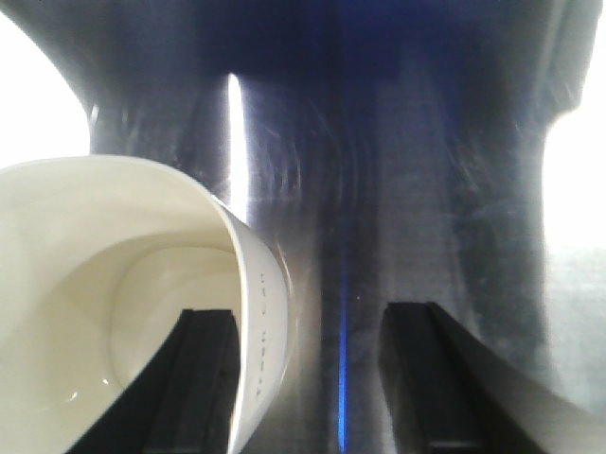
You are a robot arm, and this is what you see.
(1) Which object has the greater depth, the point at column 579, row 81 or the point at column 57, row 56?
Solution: My answer is the point at column 57, row 56.
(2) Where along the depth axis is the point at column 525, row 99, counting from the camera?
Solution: Depth: 269 mm.
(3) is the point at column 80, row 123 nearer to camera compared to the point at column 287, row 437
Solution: No
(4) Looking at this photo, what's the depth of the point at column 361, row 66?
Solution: Its depth is about 288 mm.
